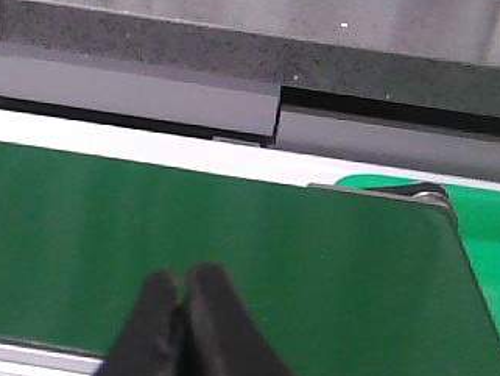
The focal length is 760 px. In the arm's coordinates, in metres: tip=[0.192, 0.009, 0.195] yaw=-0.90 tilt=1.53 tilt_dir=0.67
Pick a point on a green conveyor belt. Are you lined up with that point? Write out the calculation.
Green conveyor belt: pixel (61, 230)
Where the gripper would land if lowered straight down: below the picture
Error right in the picture ≈ -0.050 m
Error up in the picture ≈ 0.210 m
Picture right, in the arm's axes = (cos(yaw), sin(yaw)) = (cos(-0.90), sin(-0.90)) = (0.622, -0.783)
Picture up, in the arm's axes = (-sin(yaw), cos(yaw)) = (0.783, 0.622)
Move = error right × picture right + error up × picture up = -0.050 × (0.622, -0.783) + 0.210 × (0.783, 0.622) = (0.133, 0.170) m
New position = tip + move = (0.192, 0.009) + (0.133, 0.170) = (0.325, 0.179) m
Distance to move = √(0.133² + 0.170²) = 0.216 m
Lined up (within 0.02 m)? 0.216 ≥ 0.02, so no
